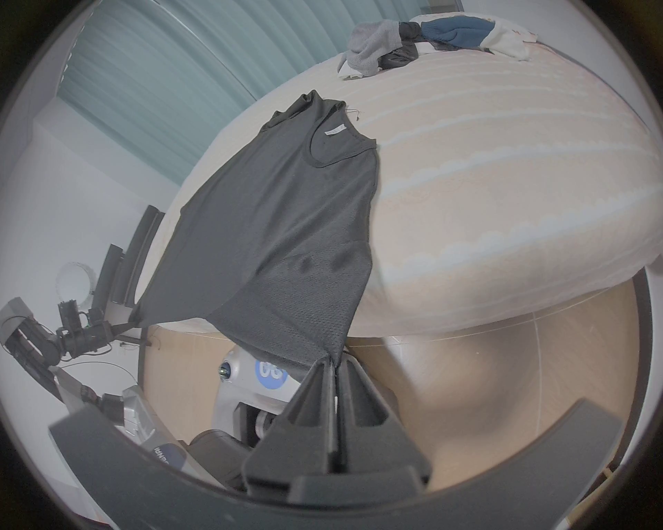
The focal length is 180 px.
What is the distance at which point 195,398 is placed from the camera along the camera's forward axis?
0.753m

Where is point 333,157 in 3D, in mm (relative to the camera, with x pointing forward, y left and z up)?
(205, -3, 135)

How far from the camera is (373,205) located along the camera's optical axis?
0.153m

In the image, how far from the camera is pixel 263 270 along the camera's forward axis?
0.582 ft

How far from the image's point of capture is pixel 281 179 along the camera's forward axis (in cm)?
22.2

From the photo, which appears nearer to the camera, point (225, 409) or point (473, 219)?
point (473, 219)

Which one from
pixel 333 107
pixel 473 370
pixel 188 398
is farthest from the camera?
pixel 188 398

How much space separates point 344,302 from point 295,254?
0.234 ft

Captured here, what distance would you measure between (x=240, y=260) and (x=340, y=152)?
18.3 cm

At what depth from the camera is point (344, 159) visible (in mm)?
193

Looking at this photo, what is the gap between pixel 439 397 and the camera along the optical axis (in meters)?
0.358

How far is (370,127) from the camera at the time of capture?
203 millimetres

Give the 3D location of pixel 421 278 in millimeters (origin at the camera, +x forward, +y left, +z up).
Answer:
(125, -67, -10)

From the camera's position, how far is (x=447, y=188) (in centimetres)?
12.5

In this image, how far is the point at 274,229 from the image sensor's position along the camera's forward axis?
0.191 m

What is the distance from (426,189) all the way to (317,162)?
0.142m

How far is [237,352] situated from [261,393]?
0.124m

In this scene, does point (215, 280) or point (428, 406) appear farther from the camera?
point (428, 406)

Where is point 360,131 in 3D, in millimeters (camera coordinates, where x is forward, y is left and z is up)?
(210, -41, 185)

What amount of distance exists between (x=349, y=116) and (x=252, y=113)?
830 millimetres

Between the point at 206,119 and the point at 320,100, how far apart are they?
5.949 feet

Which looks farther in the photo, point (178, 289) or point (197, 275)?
point (178, 289)

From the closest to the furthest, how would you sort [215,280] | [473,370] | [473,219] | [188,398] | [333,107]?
[473,219], [215,280], [333,107], [473,370], [188,398]
